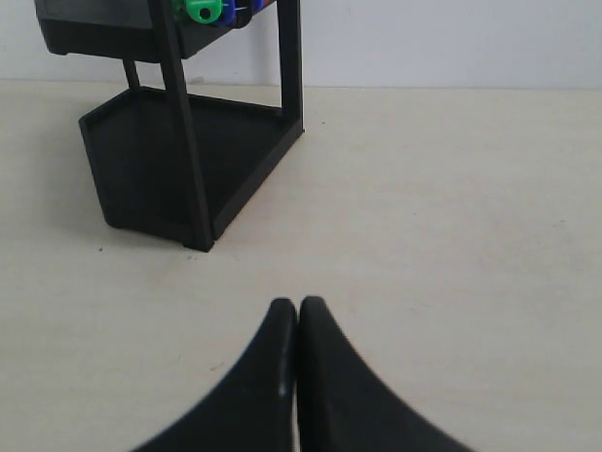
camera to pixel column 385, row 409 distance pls 73 millimeters
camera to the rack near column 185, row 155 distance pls 349 millimeters
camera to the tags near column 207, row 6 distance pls 286 millimeters
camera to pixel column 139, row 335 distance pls 335 millimeters
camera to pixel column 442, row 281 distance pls 367 millimeters
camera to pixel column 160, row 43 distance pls 293 millimeters
